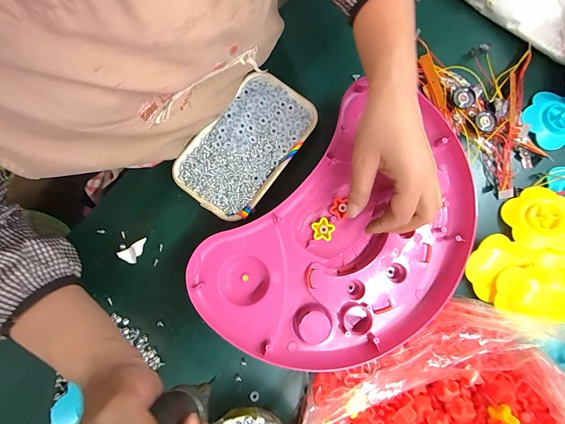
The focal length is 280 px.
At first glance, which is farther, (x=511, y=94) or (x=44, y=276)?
(x=511, y=94)

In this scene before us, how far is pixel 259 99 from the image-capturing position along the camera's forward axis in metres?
0.337

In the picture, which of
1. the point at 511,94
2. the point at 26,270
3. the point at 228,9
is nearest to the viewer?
the point at 228,9

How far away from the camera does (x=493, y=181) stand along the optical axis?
0.366 m

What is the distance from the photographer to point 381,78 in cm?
24.4

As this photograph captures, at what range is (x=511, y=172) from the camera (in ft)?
1.193

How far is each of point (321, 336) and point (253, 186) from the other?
18.1cm

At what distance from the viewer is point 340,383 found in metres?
0.305

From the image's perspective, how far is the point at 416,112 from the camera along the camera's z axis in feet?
0.825

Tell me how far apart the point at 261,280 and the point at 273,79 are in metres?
0.247

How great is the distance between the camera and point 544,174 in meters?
0.363

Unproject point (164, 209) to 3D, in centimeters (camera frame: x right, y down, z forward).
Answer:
(-14.6, -0.4, 34.4)

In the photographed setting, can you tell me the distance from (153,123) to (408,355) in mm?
345

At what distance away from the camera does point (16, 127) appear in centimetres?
16.8

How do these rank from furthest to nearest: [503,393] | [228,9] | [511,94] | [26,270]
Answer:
[511,94]
[503,393]
[26,270]
[228,9]

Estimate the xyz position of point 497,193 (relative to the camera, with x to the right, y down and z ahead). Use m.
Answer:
(0.281, -0.024, 0.363)

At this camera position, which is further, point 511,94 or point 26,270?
point 511,94

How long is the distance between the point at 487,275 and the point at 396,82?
264 millimetres

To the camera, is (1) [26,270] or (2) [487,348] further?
(2) [487,348]

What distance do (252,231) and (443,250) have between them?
0.219 m

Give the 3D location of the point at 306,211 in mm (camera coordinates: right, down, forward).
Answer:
(28, -1, 324)

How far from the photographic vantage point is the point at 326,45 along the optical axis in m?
0.385
